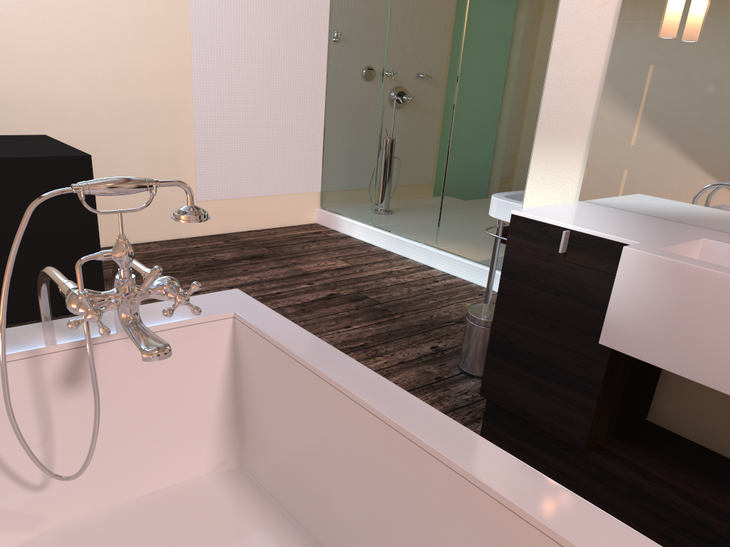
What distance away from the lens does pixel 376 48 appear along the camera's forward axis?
170 inches

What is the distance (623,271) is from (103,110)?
3432 millimetres

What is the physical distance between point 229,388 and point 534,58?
267 centimetres

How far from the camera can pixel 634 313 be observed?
1561mm

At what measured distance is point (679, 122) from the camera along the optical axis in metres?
1.82

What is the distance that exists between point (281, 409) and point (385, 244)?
3237mm

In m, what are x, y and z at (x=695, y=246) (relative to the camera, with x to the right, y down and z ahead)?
(0.88, -0.14, 1.68)

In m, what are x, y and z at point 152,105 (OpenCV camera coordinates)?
(-1.37, -1.25, 4.08)

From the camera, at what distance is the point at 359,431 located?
1183 mm

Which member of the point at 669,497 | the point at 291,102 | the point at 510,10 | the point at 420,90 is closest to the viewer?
the point at 669,497

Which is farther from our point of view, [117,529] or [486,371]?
[486,371]

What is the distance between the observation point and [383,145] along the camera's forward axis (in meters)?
4.43

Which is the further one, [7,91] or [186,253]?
[186,253]

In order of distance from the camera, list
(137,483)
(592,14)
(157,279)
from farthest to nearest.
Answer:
(592,14) > (137,483) > (157,279)

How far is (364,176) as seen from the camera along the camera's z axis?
4.65 meters

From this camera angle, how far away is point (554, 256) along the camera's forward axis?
71.1 inches

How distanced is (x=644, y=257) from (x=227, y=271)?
282 cm

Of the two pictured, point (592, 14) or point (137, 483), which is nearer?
point (137, 483)

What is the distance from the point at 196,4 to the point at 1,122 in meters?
1.41

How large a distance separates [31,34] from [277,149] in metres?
1.75

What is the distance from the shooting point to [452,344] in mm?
3049

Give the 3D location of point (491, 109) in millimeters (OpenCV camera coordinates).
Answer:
(731, -1095, 3649)

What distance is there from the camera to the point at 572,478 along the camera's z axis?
1965mm
